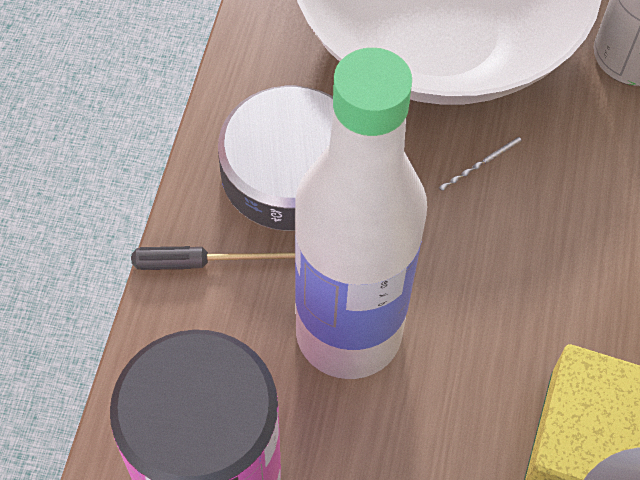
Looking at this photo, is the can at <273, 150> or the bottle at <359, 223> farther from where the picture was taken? the can
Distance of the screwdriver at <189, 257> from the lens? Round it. approx. 64 centimeters
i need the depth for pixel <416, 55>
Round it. approx. 72 centimeters
